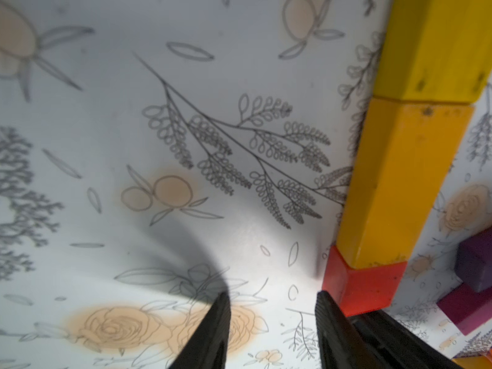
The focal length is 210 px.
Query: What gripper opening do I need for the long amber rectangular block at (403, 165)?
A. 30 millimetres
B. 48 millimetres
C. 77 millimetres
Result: A
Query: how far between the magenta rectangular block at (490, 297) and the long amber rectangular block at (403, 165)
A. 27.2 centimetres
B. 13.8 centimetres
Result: B
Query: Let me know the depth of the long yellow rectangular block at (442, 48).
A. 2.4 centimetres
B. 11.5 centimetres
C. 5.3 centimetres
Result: C
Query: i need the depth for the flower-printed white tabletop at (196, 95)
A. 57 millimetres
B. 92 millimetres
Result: A
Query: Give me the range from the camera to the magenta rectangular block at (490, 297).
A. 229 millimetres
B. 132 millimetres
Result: B
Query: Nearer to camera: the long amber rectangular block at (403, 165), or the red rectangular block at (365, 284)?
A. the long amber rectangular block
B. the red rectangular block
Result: A
